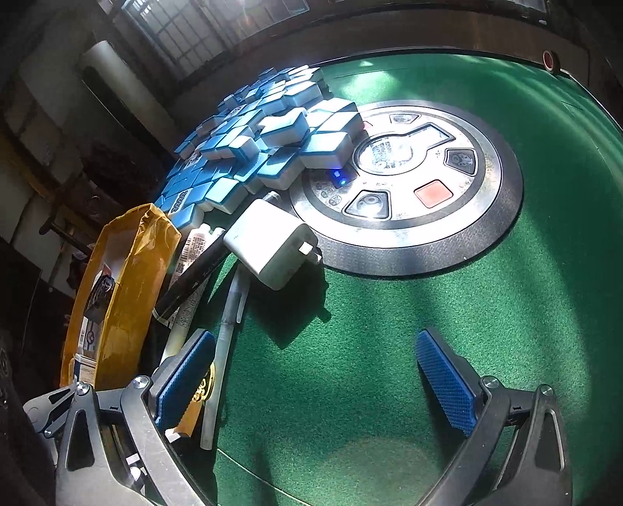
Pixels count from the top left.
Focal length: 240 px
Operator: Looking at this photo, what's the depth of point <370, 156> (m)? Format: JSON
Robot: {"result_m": 0.194}
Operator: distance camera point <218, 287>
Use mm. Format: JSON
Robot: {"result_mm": 190}
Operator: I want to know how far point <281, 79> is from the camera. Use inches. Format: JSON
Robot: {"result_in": 14.0}
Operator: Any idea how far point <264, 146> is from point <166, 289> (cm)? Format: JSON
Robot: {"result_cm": 18.7}
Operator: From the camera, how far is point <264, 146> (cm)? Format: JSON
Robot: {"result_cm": 24.2}
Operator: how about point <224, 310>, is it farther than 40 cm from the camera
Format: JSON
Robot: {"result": false}
